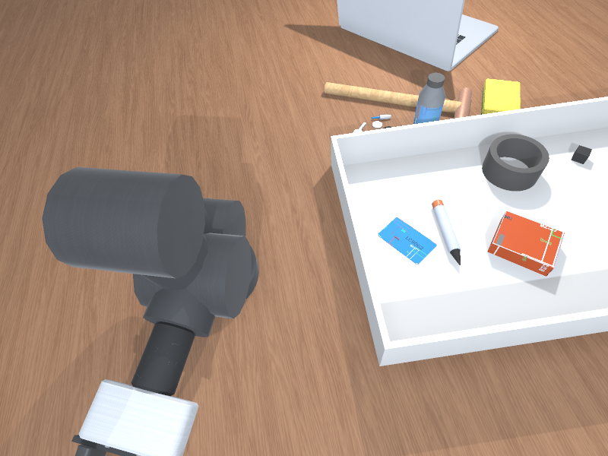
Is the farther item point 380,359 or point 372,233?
point 372,233

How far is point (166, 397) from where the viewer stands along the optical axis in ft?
1.31

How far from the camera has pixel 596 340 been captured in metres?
0.54

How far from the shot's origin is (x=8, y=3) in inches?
51.81

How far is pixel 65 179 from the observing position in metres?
0.36

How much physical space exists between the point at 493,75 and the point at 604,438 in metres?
0.75

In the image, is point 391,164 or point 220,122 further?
point 220,122

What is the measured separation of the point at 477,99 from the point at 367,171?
33.4 cm

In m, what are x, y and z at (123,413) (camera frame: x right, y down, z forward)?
(-0.183, 0.189, 0.392)

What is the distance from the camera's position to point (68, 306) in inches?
24.93

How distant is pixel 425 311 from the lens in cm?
58.3

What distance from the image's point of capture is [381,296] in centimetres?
60.2

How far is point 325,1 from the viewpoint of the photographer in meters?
1.17

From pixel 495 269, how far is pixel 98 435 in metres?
0.58

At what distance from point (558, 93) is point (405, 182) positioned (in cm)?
44.1

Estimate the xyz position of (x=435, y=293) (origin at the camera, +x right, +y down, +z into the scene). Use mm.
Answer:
(204, 102, 598)

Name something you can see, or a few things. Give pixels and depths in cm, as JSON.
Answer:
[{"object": "box", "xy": [527, 243], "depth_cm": 60.7}, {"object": "bottle", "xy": [430, 99], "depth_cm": 73.0}, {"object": "sponge", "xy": [500, 96], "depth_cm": 82.2}]

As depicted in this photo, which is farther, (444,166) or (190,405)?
(444,166)
